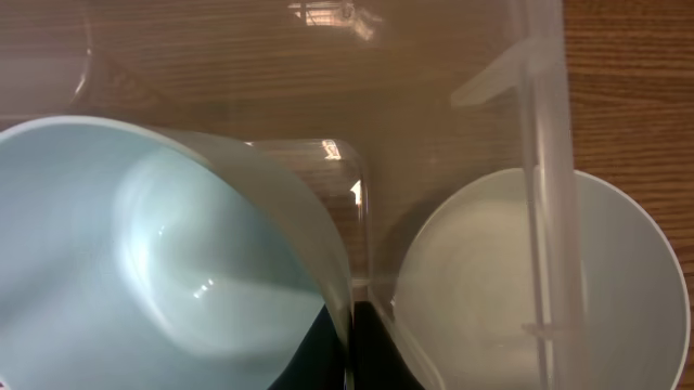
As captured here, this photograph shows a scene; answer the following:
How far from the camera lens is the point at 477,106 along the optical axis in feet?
0.63

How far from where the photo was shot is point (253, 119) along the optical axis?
7.40 inches

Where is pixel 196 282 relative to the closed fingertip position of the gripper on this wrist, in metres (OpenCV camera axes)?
(-0.057, 0.000, 0.041)

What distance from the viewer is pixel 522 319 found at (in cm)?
18.8

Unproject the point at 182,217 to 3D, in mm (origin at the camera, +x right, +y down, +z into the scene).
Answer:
(-61, 9, 133)

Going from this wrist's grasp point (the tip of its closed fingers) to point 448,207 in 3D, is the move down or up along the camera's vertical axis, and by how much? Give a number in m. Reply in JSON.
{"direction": "up", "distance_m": 0.027}

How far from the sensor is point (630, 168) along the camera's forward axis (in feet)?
0.63

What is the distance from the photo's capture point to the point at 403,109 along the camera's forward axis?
191mm

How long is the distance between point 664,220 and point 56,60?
0.34 m

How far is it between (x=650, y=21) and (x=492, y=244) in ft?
0.51

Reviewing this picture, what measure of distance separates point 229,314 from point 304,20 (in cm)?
15.4

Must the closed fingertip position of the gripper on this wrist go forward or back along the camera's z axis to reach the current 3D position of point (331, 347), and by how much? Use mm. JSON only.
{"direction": "back", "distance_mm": 27}

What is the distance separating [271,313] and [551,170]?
0.16m

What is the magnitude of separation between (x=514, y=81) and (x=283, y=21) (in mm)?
131

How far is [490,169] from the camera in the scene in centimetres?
19.0

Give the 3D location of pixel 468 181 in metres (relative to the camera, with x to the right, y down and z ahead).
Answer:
(0.067, -0.007, 0.189)

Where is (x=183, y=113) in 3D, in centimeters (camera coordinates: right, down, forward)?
(-8.5, -4.3, 18.7)

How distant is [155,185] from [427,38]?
0.511 feet

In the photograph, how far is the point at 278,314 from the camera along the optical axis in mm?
134

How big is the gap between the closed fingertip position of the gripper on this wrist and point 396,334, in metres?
0.10

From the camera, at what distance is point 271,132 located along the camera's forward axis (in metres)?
0.19

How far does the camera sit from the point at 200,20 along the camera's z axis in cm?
19.0
